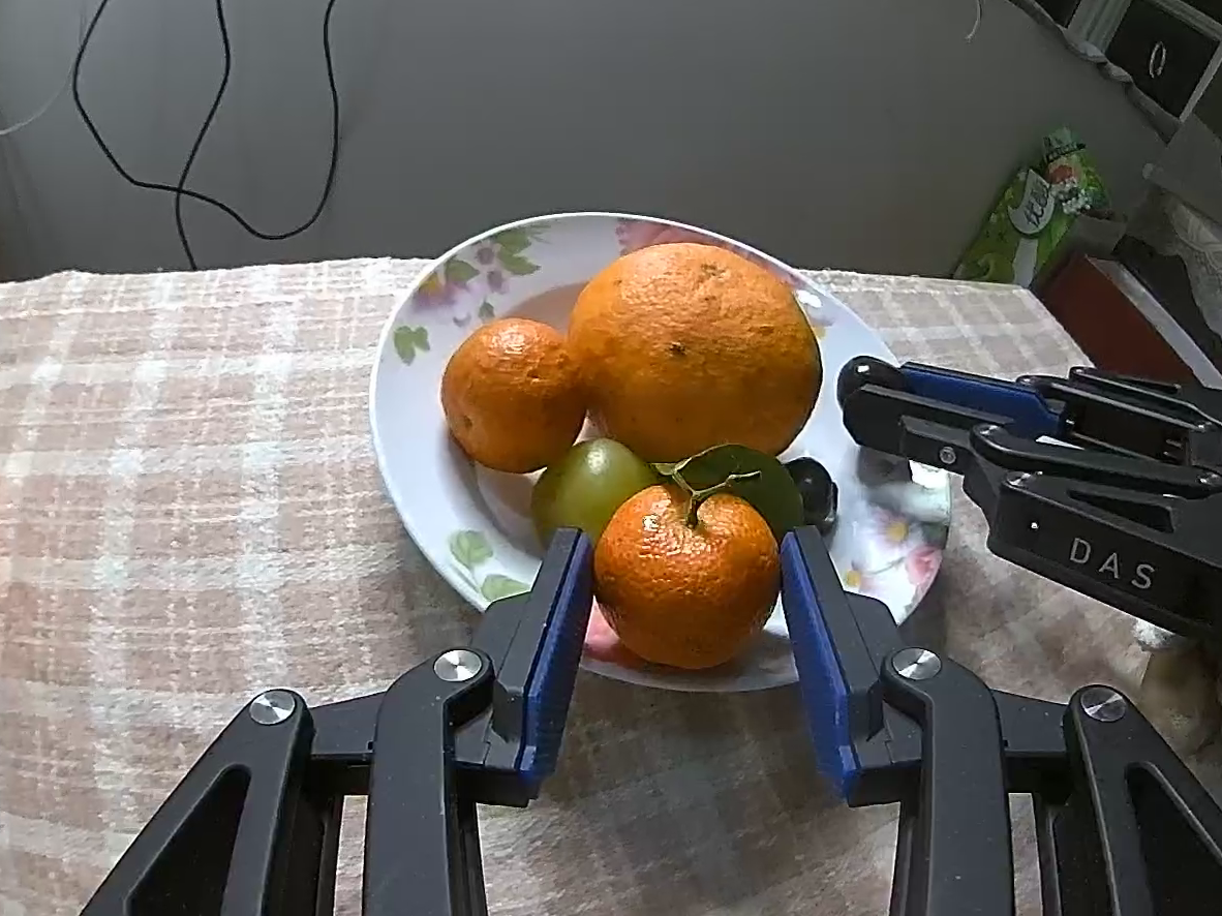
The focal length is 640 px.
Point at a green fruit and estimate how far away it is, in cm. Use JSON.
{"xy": [593, 480], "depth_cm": 15.1}
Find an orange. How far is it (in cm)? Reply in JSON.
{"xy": [691, 344], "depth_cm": 15.8}
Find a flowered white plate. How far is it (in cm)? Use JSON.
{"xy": [461, 513], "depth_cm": 14.4}
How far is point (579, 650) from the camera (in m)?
0.099
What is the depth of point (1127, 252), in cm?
85.2
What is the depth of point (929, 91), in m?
0.616
